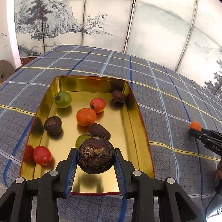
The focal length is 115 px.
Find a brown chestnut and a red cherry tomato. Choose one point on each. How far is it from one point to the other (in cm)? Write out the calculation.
Brown chestnut: pixel (100, 131), depth: about 18.2 cm
Red cherry tomato: pixel (42, 155), depth: about 15.1 cm
Gap across the image: about 9.2 cm
Depth gap = 18.2 - 15.1 = 3.1 cm
Total distance = sqrt(gap across the image^2 + depth gap^2) = sqrt(9.2^2 + 3.1^2) = 9.7 cm
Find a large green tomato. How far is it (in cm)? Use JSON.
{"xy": [63, 99], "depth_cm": 22.8}
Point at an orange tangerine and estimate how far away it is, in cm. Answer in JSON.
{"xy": [86, 116], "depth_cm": 20.3}
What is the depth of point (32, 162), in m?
0.151
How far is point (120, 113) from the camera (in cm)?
25.4
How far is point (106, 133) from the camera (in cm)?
18.7
